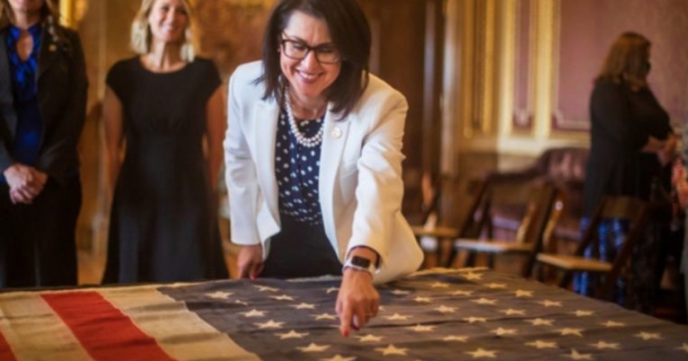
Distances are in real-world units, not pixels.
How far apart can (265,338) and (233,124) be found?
85cm

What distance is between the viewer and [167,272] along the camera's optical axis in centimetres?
439

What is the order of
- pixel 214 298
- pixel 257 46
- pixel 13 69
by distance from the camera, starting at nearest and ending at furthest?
pixel 214 298
pixel 13 69
pixel 257 46

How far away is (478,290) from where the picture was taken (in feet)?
9.13

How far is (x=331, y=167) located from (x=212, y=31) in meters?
6.36

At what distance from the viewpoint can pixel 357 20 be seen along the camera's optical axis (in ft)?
8.51

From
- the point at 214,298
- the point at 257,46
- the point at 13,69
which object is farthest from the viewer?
the point at 257,46

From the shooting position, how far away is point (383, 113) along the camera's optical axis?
106 inches

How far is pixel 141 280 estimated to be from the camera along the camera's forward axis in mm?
4351

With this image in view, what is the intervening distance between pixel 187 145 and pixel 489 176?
4080 mm

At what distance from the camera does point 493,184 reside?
8177 mm

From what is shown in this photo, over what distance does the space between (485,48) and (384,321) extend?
296 inches

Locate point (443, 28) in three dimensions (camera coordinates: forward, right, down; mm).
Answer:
(9829, 883, -1354)

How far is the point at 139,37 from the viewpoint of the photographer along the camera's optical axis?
4.39 meters

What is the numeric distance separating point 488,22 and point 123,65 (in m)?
5.73

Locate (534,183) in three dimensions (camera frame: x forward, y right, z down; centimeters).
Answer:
(796, 137, 2)

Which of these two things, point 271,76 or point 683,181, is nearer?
point 271,76

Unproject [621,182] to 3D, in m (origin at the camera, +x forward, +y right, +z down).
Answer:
(5.87, 1.48, 0.01)

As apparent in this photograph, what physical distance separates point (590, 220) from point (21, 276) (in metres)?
3.06

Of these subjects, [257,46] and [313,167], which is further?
[257,46]

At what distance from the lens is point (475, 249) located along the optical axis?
6381 millimetres

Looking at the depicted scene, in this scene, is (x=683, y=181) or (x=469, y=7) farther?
(x=469, y=7)

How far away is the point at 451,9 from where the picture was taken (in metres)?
9.75
